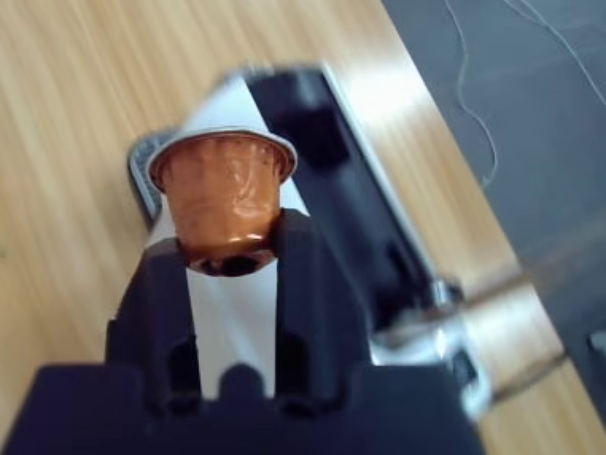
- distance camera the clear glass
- Not found.
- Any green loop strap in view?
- No.
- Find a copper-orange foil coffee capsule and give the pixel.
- (221, 194)
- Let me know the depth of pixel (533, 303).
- Approx. 598 mm.
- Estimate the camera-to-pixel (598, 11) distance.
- Approx. 2604 mm.
